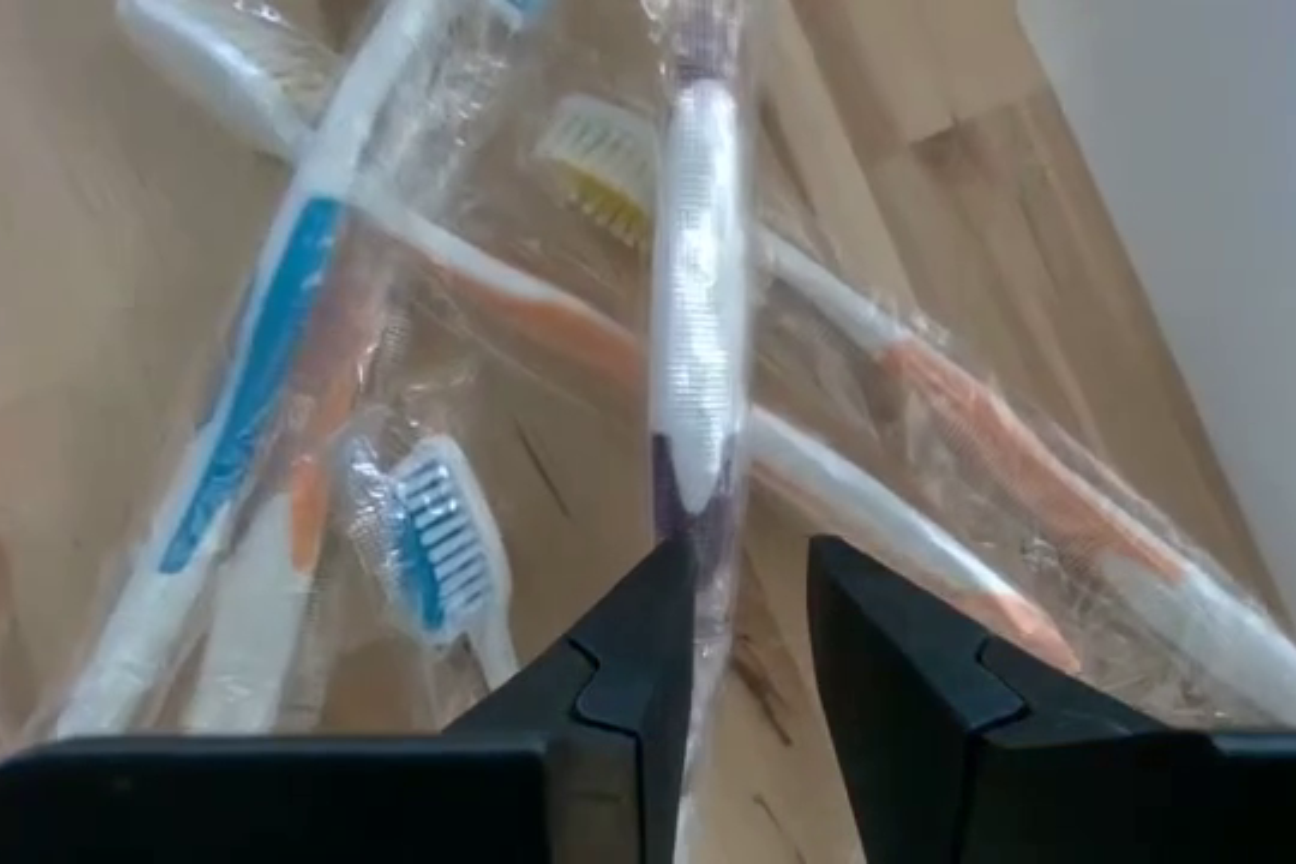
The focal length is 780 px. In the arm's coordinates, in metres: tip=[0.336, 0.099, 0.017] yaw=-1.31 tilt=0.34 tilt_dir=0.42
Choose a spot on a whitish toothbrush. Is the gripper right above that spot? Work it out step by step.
Whitish toothbrush: at (174, 560)
Where the gripper would land: (757, 539)
Error right in the picture ~ -0.087 m
Error up in the picture ~ -0.002 m
Picture right, in the arm's axes = (cos(yaw), sin(yaw)) = (cos(-1.31), sin(-1.31)) = (0.258, -0.966)
Picture up, in the arm's axes = (-sin(yaw), cos(yaw)) = (0.966, 0.258)
Move = error right * picture right + error up * picture up = -0.087 * (0.258, -0.966) + (-0.002) * (0.966, 0.258) = (-0.024, 0.084) m
Target = tip + move = (0.336, 0.099) + (-0.024, 0.084) = (0.312, 0.183) m
Length of the move = sqrt((-0.024)**2 + 0.084**2) = 0.087 m
Lined up (within 0.02 m)? 0.087 >= 0.02, so no
